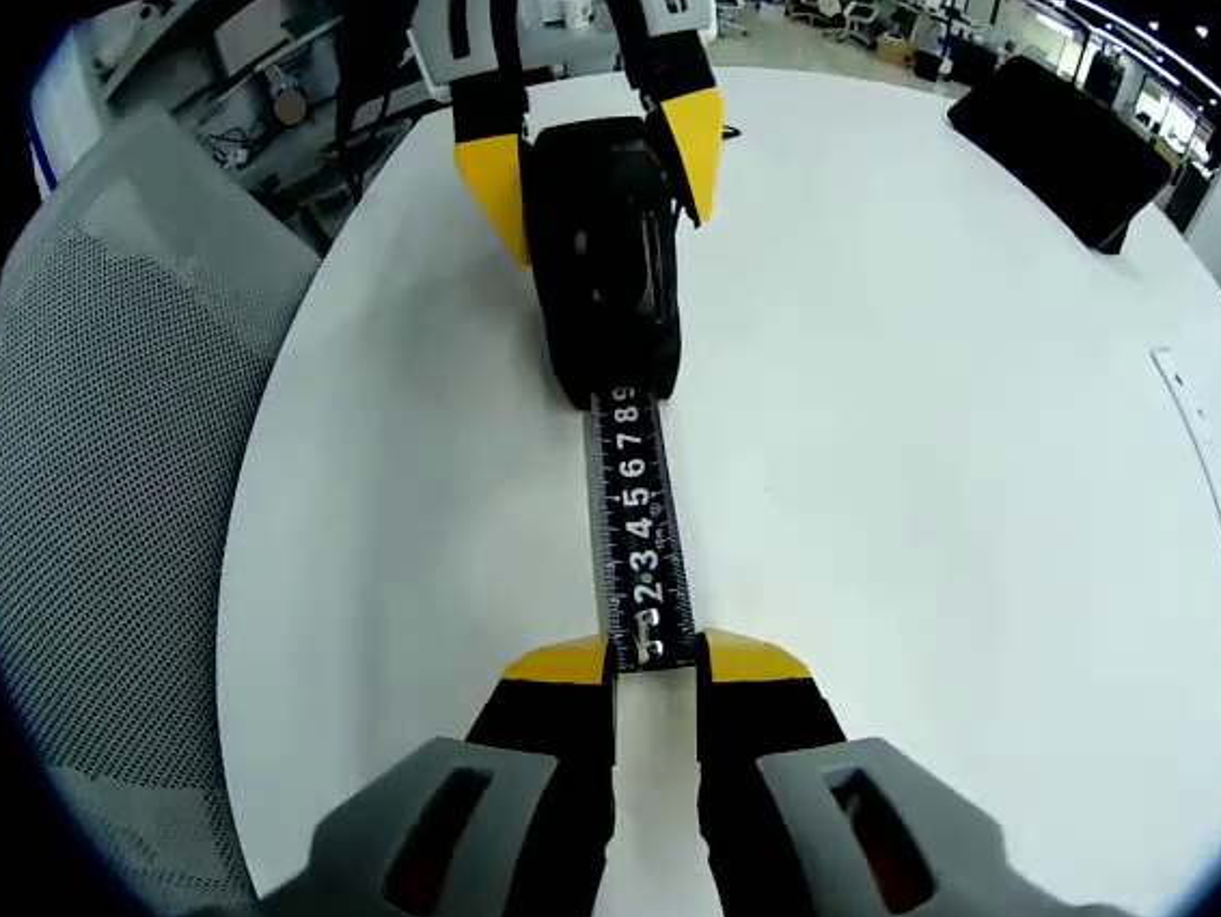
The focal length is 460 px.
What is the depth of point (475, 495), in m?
0.15
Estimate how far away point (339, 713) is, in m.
0.11
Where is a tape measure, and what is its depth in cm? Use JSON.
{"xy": [652, 631], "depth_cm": 11.7}
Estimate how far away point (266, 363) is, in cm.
21.2
